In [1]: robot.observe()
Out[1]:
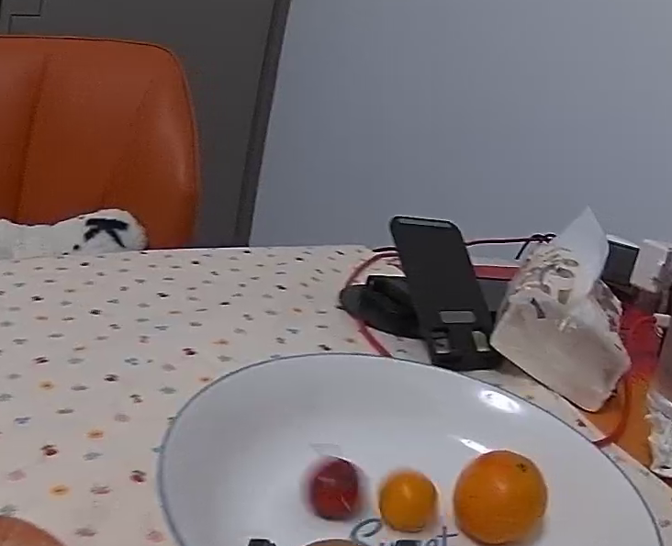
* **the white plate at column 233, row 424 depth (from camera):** 0.28 m
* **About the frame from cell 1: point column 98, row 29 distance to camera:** 1.54 m
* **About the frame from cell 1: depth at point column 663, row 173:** 0.88 m
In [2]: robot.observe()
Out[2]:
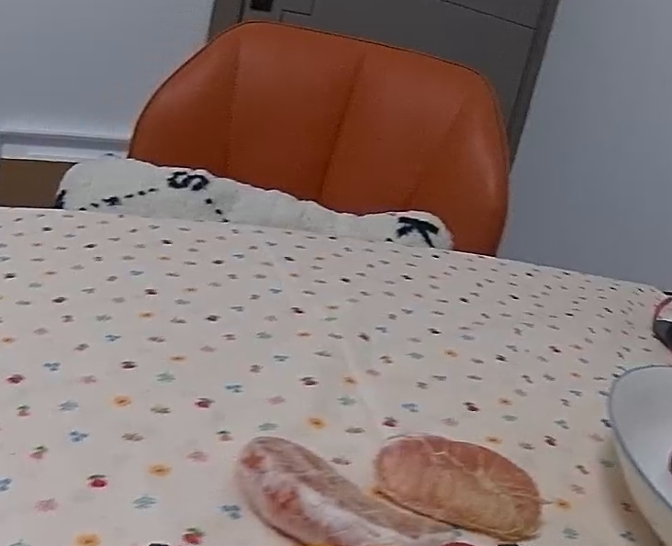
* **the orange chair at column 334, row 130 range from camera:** 0.88 m
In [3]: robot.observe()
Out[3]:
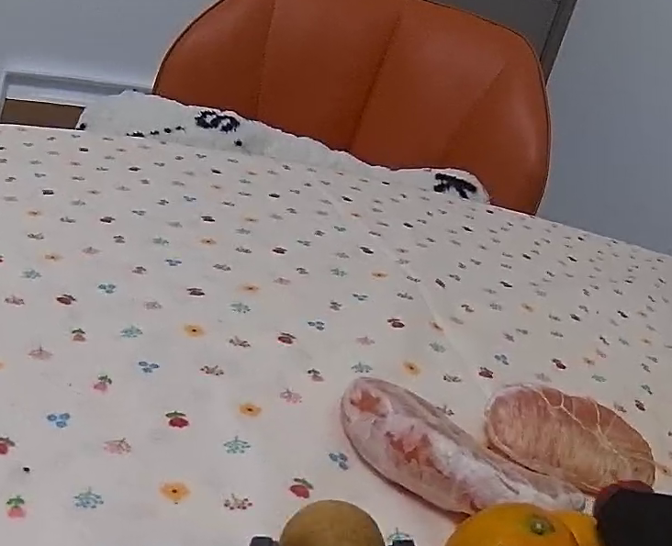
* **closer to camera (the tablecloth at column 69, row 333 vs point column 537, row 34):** the tablecloth at column 69, row 333
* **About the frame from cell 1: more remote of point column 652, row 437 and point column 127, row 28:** point column 127, row 28
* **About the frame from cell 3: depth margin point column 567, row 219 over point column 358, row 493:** 1.43 m
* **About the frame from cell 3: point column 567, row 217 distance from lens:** 1.63 m
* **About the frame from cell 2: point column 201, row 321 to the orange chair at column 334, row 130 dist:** 0.56 m
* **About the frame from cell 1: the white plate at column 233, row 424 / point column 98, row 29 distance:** 1.52 m
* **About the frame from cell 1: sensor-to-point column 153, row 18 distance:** 1.60 m
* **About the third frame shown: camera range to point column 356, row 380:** 0.23 m
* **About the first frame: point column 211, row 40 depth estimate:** 1.70 m
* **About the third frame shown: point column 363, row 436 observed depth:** 0.21 m
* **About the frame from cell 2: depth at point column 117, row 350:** 0.33 m
